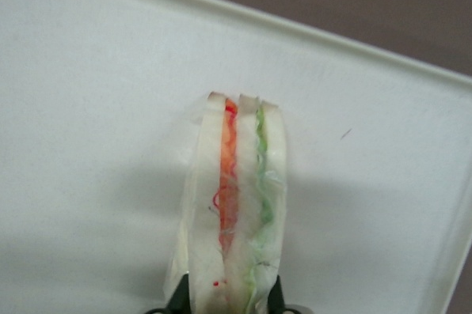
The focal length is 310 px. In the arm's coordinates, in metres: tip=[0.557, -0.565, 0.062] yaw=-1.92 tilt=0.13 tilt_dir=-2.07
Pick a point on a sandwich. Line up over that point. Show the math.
Sandwich: pixel (231, 249)
Going straight down, the gripper lands at: (232, 289)
Error right in the image ≈ -0.002 m
Error up in the image ≈ 0.032 m
Image right, in the arm's axes = (cos(yaw), sin(yaw)) = (cos(-1.92), sin(-1.92)) = (-0.342, -0.940)
Image up, in the arm's axes = (-sin(yaw), cos(yaw)) = (0.940, -0.342)
Move = error right × image right + error up × image up = -0.002 × (-0.342, -0.940) + 0.032 × (0.940, -0.342) = (0.031, -0.009) m
Target = tip + move = (0.557, -0.565) + (0.031, -0.009) = (0.588, -0.574) m
Distance to move = √(0.031² + (-0.009)²) = 0.032 m
Already lined up (within 0.02 m)? 0.032 ≥ 0.02, so no
